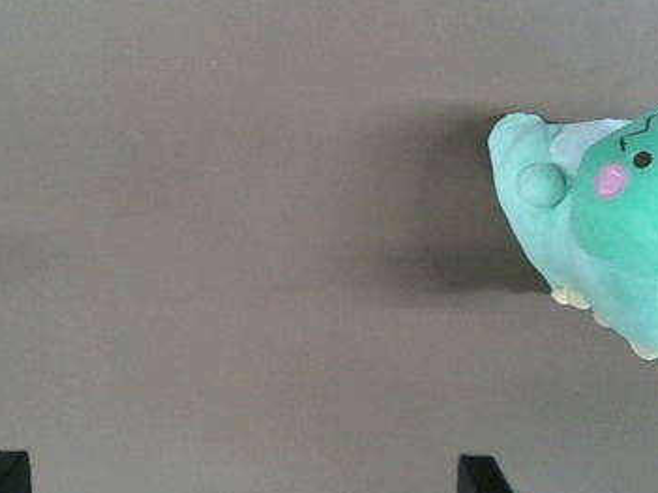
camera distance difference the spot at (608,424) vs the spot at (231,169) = 94 mm
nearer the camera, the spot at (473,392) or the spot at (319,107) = the spot at (319,107)
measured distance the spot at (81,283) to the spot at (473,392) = 294 mm
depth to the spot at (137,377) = 524 mm
